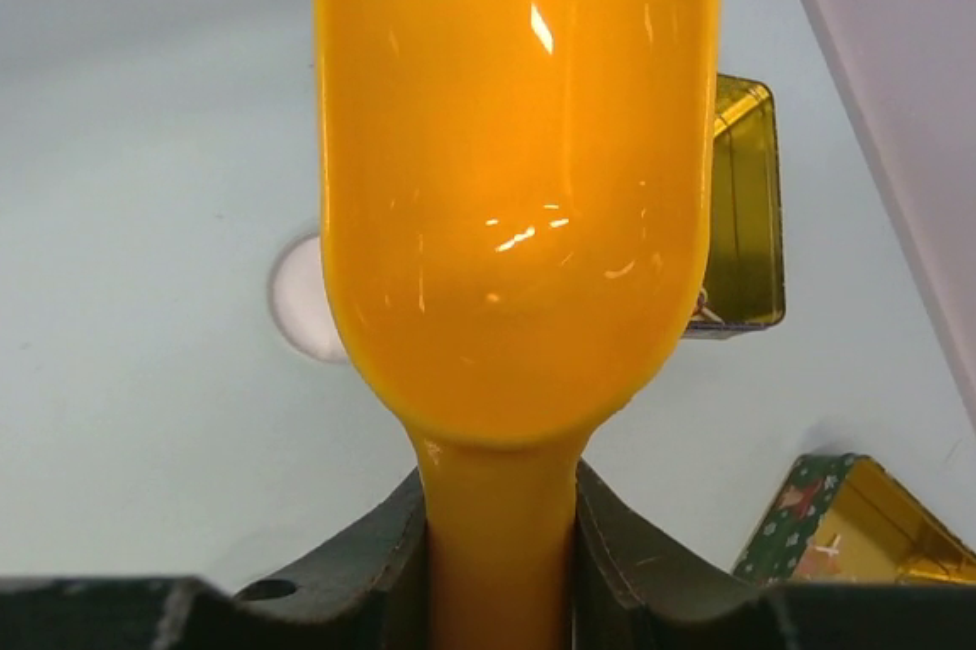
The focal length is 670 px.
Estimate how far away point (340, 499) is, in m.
0.396
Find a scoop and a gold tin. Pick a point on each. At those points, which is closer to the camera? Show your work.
Scoop: pixel (518, 121), depth ≈ 9.3 cm
Gold tin: pixel (740, 302), depth ≈ 46.5 cm
Depths: 9.3 < 46.5
Answer: scoop
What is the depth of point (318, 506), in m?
0.392
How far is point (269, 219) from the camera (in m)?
0.400
